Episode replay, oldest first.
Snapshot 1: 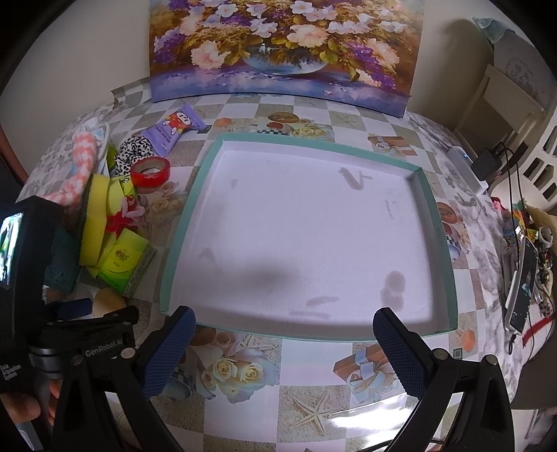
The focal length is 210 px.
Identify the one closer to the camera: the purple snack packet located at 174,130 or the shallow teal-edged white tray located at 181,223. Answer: In the depth comparison of the purple snack packet located at 174,130 and the shallow teal-edged white tray located at 181,223, the closer one is the shallow teal-edged white tray.
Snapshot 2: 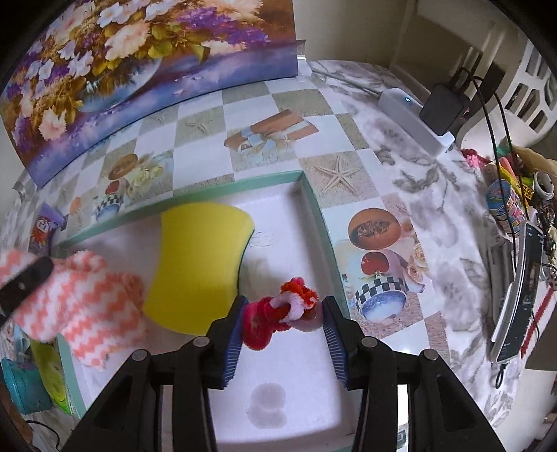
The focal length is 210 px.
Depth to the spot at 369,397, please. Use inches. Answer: Looking through the camera, the spot at 369,397 is about 1.9 in away.
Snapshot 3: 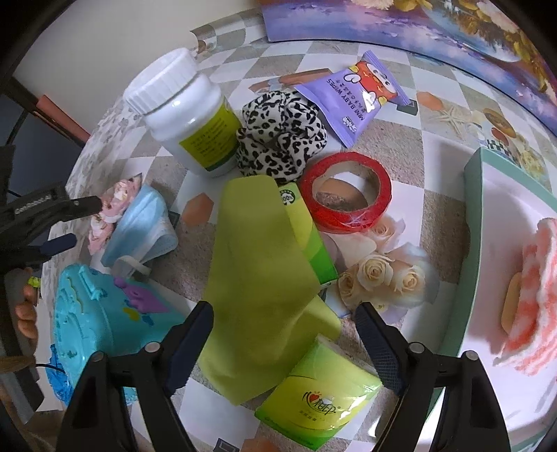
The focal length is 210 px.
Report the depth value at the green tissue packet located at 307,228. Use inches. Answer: The range from the camera to the green tissue packet located at 307,228 is 4.5 in.
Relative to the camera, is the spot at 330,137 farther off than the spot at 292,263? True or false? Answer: true
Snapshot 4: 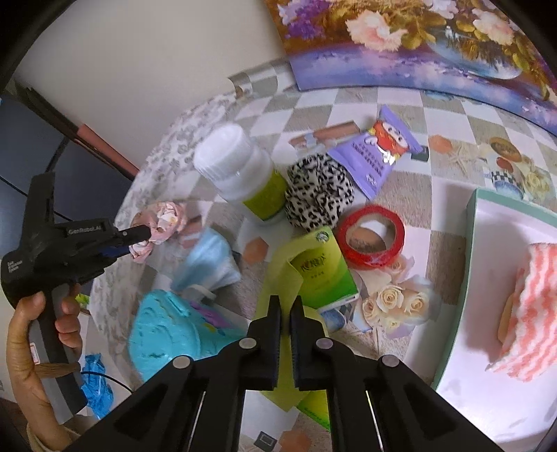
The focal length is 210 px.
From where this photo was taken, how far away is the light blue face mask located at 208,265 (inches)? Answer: From the lens, the light blue face mask located at 208,265 is about 8.5 in away.
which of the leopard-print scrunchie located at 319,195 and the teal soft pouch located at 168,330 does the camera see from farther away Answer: Of the leopard-print scrunchie located at 319,195 and the teal soft pouch located at 168,330, the more remote from the camera is the leopard-print scrunchie.
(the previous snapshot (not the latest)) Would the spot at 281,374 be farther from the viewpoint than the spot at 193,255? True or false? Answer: false
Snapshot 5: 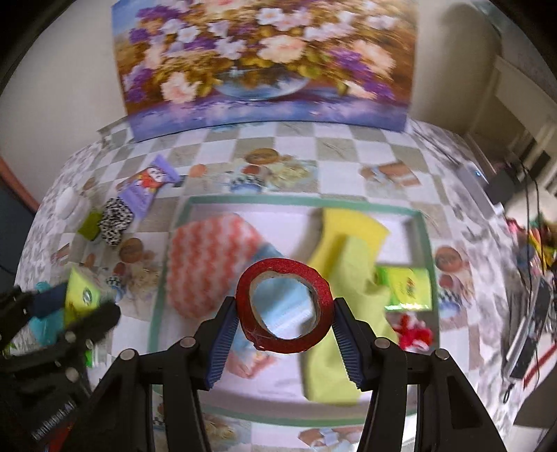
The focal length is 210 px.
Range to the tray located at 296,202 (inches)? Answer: Seen from the camera, the tray located at 296,202 lies at a depth of 9.6 in.
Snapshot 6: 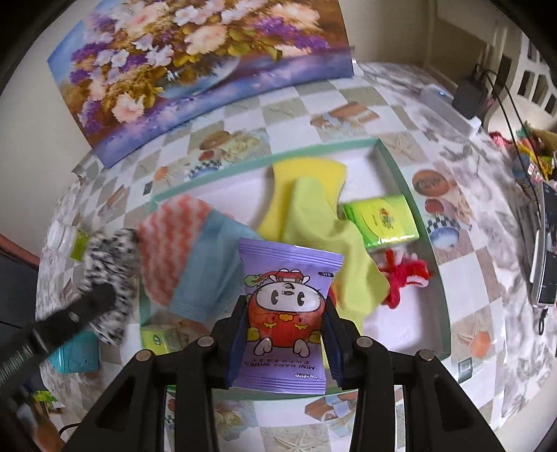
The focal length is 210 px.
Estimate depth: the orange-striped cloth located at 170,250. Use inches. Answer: The orange-striped cloth located at 170,250 lies at roughly 6.7 in from the camera.
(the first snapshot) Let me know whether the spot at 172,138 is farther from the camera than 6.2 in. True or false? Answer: true
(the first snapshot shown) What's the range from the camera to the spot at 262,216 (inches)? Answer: The camera is separated from the spot at 262,216 by 9.0 in.
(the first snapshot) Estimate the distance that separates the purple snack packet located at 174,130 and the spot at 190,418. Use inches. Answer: A straight line from the purple snack packet located at 174,130 to the spot at 190,418 would be 14.3 in long.
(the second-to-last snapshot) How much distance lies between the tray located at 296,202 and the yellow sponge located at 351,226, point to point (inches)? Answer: The distance of the tray located at 296,202 from the yellow sponge located at 351,226 is about 2.8 in.
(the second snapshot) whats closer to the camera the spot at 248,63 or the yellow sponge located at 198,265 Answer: Looking at the spot at 248,63 and the yellow sponge located at 198,265, the camera sits closer to the yellow sponge located at 198,265.
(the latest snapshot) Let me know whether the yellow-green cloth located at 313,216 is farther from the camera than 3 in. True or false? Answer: true
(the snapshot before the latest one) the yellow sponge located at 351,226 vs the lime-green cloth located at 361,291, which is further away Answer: Between the yellow sponge located at 351,226 and the lime-green cloth located at 361,291, the greater distance from the camera belongs to the yellow sponge.
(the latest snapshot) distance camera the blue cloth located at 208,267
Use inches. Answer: The z-distance from the camera to the blue cloth located at 208,267 is 6.0 in.
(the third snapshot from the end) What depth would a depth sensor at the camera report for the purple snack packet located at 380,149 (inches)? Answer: From the lens, the purple snack packet located at 380,149 is about 6.6 in away.
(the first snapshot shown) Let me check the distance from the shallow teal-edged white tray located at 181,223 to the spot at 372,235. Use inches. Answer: A straight line from the shallow teal-edged white tray located at 181,223 to the spot at 372,235 would be 8.0 in long.
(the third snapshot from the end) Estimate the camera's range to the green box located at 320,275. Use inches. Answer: From the lens, the green box located at 320,275 is about 6.3 in away.
